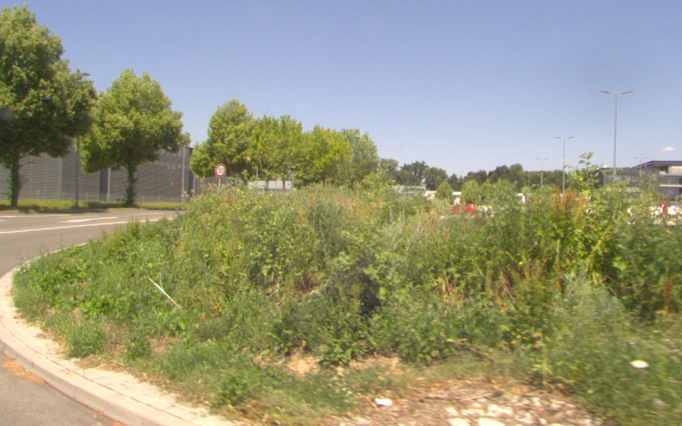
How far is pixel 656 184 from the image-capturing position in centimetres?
830

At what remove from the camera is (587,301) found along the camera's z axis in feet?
20.2

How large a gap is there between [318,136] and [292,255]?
55436 mm

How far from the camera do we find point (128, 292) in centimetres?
776

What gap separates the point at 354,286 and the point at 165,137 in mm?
37158

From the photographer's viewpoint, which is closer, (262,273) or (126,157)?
(262,273)

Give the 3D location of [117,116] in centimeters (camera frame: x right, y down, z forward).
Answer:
(-1459, -612, 3714)

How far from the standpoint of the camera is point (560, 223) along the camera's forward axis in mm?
6939

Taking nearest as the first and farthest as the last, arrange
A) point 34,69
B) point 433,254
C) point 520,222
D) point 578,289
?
point 578,289 < point 520,222 < point 433,254 < point 34,69

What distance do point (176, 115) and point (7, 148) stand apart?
13.4 m

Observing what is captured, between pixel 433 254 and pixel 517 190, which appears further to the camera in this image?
pixel 433 254

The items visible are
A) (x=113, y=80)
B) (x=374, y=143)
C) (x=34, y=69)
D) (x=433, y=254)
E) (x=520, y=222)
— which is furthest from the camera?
(x=374, y=143)

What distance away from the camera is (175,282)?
794cm

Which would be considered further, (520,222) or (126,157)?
(126,157)

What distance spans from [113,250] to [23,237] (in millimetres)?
8864

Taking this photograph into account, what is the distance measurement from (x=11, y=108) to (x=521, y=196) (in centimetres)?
2788

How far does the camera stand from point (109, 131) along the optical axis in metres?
36.9

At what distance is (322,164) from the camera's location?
62447mm

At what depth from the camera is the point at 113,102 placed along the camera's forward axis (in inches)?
1501

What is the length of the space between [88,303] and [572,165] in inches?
296

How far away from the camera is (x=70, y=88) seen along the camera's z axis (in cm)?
3049

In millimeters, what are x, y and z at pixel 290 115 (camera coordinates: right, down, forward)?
(-4671, -8747, 52412)

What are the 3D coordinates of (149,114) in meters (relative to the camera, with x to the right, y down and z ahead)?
(-14.37, -7.17, 42.65)
